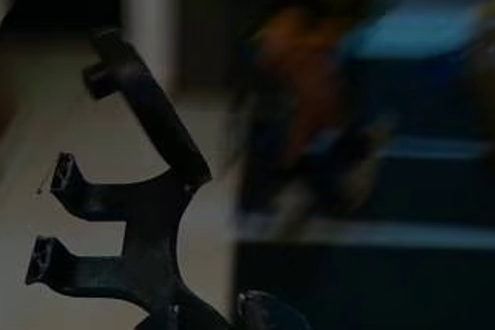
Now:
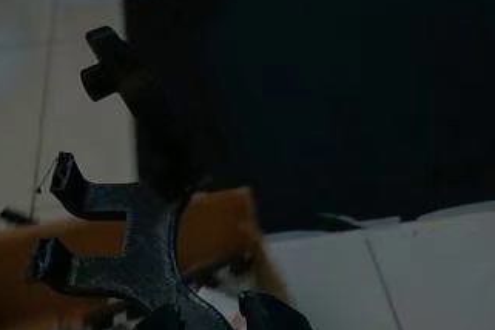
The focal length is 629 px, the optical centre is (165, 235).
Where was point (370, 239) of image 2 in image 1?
out of view
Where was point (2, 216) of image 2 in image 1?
out of view
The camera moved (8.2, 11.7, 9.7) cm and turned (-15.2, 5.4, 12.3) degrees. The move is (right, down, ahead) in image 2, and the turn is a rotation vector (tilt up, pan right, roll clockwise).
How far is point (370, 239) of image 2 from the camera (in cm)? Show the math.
In image 1: out of view, so can't triangulate
Estimated depth ≈ 97.6 cm
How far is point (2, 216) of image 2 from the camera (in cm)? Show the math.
In image 1: out of view, so can't triangulate
Estimated depth ≈ 108.9 cm
